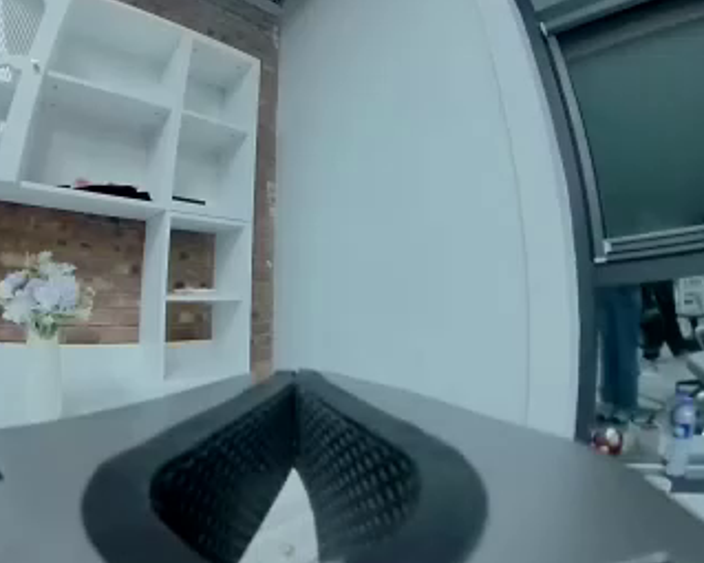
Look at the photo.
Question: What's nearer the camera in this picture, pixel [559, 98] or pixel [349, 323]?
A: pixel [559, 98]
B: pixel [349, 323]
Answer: A

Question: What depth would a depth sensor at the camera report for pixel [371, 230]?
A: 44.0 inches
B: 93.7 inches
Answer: A

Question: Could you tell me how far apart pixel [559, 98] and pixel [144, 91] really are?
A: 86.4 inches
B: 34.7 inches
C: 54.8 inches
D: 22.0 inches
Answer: C

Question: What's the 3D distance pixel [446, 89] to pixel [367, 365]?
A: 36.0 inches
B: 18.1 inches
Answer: A

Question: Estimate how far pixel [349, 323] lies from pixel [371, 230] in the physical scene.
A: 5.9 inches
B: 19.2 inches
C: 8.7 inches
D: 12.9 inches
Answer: D

